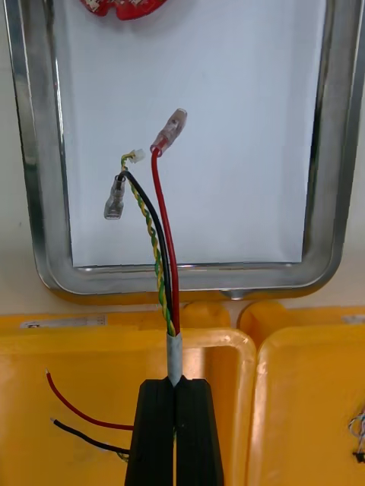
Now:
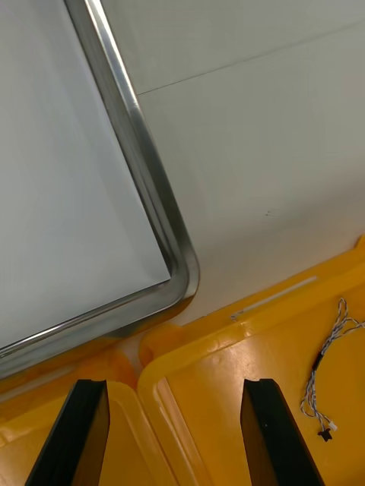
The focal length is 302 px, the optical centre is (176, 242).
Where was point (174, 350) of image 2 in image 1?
[307, 327]
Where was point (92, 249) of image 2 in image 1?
[246, 207]
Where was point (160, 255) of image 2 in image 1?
[300, 237]
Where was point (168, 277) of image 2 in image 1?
[299, 260]
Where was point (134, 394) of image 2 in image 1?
[255, 351]
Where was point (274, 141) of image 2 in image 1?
out of view
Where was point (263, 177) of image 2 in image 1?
out of view
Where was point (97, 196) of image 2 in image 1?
[273, 161]
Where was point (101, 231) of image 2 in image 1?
[261, 194]
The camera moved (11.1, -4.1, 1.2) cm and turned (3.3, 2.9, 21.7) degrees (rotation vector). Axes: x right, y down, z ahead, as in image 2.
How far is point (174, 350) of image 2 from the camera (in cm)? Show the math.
In image 1: (307, 327)
Lens distortion: small
With the camera's turn undone = (307, 327) rotated by (-3.3, -2.9, -21.7) degrees = (316, 292)
Parallax in x = 316 − 174 = 142 px
Pixels from centre = 316 − 176 = 140 px
Depth = (focal length × move right − pixels from centre × move ahead) ÷ parallax = (302 × 11.1 − 140 × 1.2) ÷ 142 = (3352.2 − 168) ÷ 142 = 3184.2 ÷ 142 = 22.4 cm
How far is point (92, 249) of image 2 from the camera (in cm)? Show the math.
In image 1: (246, 207)
Lens distortion: small
With the camera's turn undone = (246, 207) rotated by (-3.3, -2.9, -21.7) degrees = (216, 204)
Parallax in x = 216 − 92 = 124 px
Pixels from centre = 216 − 176 = 40 px
Depth = (focal length × move right − pixels from centre × move ahead) ÷ parallax = (302 × 11.1 − 40 × 1.2) ÷ 124 = (3352.2 − 48) ÷ 124 = 3304.2 ÷ 124 = 26.6 cm
